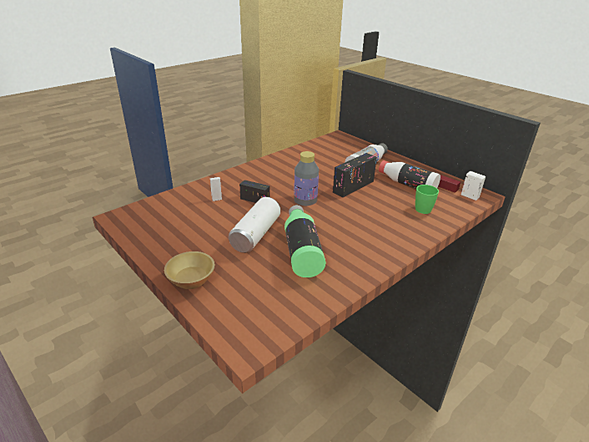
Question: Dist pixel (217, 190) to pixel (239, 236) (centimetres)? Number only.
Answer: 21

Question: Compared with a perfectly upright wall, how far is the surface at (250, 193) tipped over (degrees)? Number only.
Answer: 0

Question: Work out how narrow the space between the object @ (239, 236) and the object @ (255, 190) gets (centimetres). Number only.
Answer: 4

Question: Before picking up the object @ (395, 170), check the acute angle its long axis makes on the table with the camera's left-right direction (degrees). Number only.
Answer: 39

